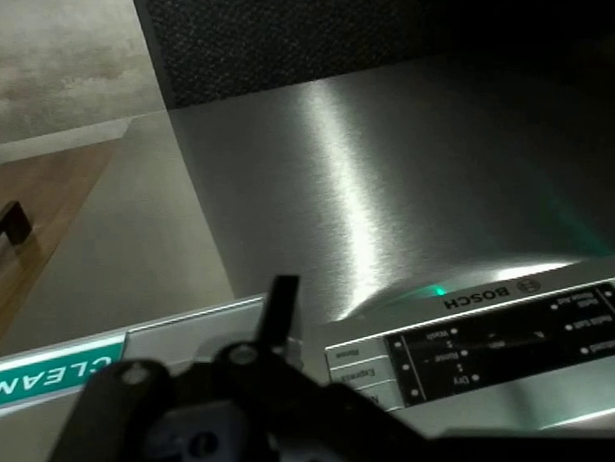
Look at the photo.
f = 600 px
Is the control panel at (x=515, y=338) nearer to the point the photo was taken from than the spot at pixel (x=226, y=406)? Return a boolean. false
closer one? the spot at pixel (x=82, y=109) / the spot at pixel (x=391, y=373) It's the spot at pixel (x=391, y=373).
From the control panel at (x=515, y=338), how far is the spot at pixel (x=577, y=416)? Around 4.8 centimetres.
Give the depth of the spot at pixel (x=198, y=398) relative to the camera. I'd estimate 11.2 centimetres.
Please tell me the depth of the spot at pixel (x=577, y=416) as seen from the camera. Its depth is about 23.9 centimetres.
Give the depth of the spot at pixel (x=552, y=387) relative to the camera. It's about 25.2 centimetres away.
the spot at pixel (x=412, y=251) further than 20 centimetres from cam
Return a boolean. true
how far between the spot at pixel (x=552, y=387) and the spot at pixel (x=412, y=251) About 15.2 centimetres.
